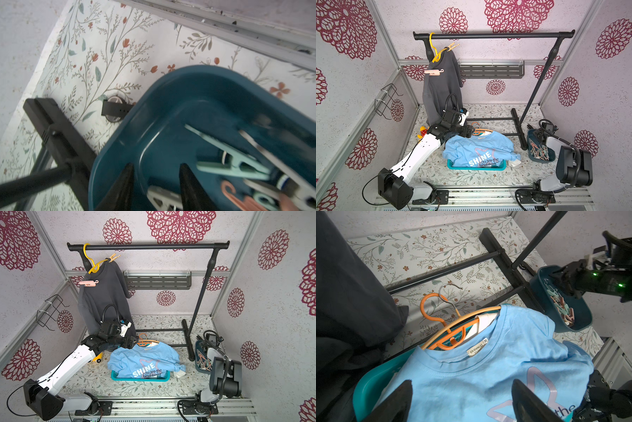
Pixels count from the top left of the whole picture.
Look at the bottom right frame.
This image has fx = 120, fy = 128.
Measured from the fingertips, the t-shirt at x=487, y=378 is 12.8 cm away.
